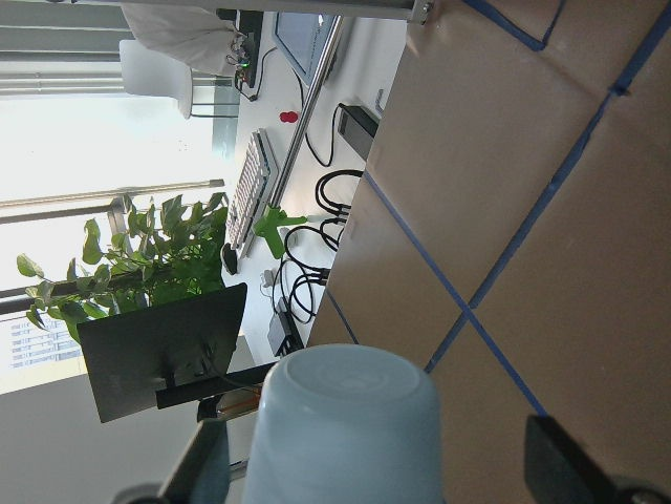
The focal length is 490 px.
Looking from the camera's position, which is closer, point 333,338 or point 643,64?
point 643,64

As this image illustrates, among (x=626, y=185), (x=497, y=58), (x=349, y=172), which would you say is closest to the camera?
(x=626, y=185)

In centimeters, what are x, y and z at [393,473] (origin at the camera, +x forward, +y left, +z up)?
(14.1, -1.6, -6.4)

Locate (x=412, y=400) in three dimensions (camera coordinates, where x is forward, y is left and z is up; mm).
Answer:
(148, -23, -45)

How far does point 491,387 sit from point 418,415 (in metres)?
0.39

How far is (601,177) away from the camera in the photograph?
0.36 m

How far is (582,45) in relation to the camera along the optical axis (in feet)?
1.16

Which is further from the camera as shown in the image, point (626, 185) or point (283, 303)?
point (283, 303)

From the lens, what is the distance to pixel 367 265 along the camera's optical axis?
67.7 centimetres

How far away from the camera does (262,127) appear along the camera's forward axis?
115.0 centimetres

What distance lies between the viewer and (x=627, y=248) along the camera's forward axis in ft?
1.15

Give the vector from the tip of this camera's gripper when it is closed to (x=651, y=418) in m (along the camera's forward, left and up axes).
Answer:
(0.194, -0.217, -0.064)

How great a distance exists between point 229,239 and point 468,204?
1.15 metres

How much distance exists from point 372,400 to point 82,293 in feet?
9.86

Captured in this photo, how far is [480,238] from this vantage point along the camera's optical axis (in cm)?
47.7

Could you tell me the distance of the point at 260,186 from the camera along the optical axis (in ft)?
3.73

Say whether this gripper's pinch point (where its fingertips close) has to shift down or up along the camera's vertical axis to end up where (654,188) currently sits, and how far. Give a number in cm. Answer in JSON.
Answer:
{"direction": "up", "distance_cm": 10.0}

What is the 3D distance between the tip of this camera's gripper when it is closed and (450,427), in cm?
45.4

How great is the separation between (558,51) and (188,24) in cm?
122.4

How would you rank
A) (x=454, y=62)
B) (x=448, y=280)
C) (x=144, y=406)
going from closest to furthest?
(x=454, y=62) → (x=448, y=280) → (x=144, y=406)

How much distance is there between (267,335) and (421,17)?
38.31 inches

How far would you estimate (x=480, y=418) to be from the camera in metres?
0.52

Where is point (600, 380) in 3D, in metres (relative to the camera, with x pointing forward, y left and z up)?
(0.386, -0.208, -0.102)

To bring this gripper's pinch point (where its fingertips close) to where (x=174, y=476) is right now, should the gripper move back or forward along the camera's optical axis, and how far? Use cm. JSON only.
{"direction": "back", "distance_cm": 4.7}

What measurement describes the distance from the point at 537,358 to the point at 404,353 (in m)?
0.22

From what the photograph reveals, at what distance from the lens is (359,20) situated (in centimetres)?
72.5

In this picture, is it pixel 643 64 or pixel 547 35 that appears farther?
pixel 547 35
